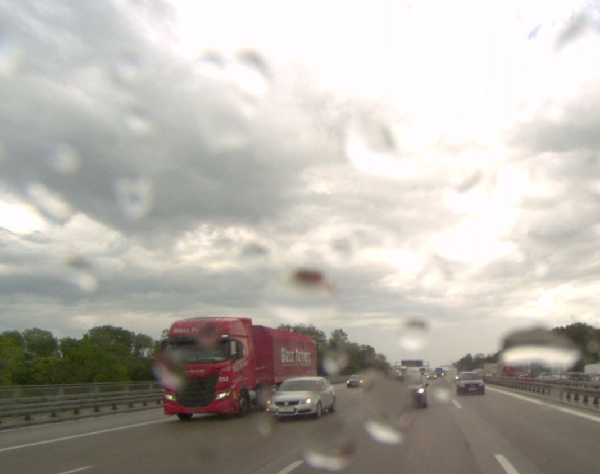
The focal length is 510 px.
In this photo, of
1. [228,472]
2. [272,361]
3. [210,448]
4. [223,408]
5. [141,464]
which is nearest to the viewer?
[228,472]

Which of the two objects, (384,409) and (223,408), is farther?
(384,409)

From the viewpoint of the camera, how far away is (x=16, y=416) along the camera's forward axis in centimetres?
2246

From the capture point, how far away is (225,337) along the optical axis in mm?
19349

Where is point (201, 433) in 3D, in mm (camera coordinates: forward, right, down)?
(15212, -2873, 5659)

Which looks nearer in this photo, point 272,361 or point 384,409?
point 384,409

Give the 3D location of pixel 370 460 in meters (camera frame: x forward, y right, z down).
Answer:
(9.02, 1.22, 4.08)

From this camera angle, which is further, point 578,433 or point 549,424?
point 549,424

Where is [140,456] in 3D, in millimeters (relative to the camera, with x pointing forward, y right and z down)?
(11336, -3366, 4655)

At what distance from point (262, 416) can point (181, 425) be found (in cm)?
333

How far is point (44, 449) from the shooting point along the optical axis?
45.7 ft

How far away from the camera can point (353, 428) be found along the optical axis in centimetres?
1432

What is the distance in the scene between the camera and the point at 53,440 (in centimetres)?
1584

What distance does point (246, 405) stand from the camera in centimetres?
1984

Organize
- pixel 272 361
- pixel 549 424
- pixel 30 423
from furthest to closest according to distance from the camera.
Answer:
pixel 272 361
pixel 30 423
pixel 549 424

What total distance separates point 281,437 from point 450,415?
718 cm

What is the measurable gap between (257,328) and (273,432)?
383 inches

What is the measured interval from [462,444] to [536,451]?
1.85 meters

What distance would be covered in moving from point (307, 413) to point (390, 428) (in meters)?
3.85

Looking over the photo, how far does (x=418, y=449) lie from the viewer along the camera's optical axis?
9.83m

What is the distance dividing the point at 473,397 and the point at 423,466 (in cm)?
2173

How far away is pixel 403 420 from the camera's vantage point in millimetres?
15661

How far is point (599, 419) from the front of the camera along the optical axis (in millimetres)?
13339
